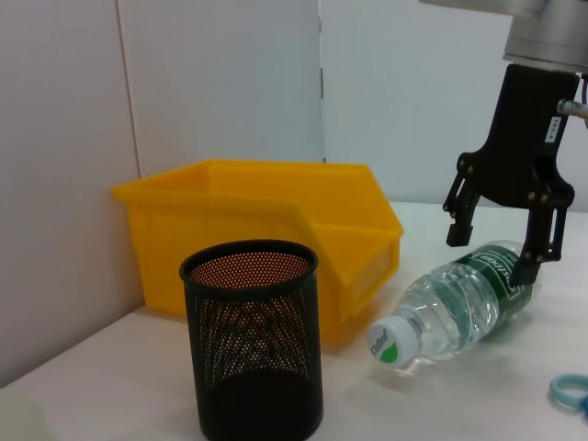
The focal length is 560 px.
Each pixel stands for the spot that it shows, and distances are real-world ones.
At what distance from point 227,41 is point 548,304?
428 millimetres

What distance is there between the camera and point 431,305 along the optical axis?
38.8 cm

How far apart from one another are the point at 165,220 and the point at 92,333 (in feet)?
0.405

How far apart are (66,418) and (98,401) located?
0.023 m

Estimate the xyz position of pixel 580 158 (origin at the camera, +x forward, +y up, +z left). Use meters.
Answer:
(0.738, 0.084, -0.382)

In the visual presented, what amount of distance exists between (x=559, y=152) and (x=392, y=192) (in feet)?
0.758

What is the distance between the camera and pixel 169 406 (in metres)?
0.376

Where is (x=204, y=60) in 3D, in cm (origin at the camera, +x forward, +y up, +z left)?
(60.1, 17.4, 8.9)

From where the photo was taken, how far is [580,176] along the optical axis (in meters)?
0.744

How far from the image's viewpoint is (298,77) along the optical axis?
78.4 centimetres

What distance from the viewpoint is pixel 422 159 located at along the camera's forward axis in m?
0.820

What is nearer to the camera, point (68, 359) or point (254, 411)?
point (254, 411)

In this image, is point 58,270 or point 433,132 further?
point 433,132

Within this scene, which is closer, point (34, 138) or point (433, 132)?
point (34, 138)

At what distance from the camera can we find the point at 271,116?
73.0 centimetres

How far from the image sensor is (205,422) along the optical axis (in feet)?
1.116

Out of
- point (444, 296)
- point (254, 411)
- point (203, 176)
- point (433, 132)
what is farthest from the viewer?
point (433, 132)

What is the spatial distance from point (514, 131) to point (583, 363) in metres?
0.174

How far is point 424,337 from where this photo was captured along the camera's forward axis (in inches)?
14.87

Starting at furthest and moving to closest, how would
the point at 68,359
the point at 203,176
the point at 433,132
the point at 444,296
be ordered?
the point at 433,132, the point at 203,176, the point at 68,359, the point at 444,296

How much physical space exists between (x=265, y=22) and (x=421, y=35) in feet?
0.729

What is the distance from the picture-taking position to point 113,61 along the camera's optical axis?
0.492 meters

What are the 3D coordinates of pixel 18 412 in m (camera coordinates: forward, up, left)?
(0.307, -0.103, 0.146)
